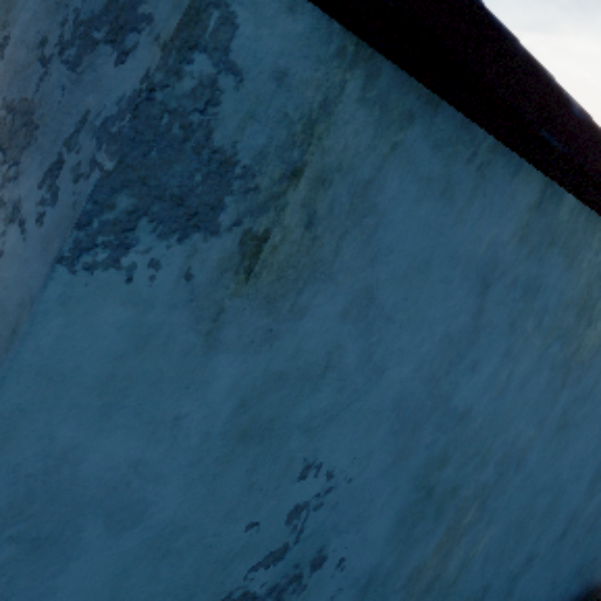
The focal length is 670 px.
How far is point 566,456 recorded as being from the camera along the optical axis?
424cm

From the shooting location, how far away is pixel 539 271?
9.22 ft

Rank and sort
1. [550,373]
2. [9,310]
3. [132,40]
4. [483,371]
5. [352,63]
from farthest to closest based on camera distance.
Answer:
[550,373], [483,371], [352,63], [9,310], [132,40]

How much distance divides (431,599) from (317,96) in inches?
120

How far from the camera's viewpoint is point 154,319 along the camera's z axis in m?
1.64

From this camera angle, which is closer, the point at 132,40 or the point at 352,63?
the point at 132,40

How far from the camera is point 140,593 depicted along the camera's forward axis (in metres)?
2.14

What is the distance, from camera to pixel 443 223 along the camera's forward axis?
7.17 ft

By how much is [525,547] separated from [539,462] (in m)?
0.85

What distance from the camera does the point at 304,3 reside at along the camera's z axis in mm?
1420

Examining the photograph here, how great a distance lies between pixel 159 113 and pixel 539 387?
2.69 meters

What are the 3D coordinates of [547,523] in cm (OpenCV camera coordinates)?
(167, 143, 461)

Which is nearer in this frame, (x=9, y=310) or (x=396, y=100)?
(x=9, y=310)

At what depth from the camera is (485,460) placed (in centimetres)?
339

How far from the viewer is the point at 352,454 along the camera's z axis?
8.30 feet

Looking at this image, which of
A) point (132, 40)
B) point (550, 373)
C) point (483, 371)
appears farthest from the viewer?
point (550, 373)

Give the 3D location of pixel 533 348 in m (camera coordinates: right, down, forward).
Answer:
(1.12, 0.21, 3.14)

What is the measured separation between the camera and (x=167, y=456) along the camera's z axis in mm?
1917

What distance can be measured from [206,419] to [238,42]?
1.03 m

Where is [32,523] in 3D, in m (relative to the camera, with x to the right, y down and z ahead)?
(-0.60, 0.48, 1.74)

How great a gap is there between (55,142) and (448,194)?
119 centimetres

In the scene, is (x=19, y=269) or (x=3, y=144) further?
(x=3, y=144)

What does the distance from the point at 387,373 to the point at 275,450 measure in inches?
18.8
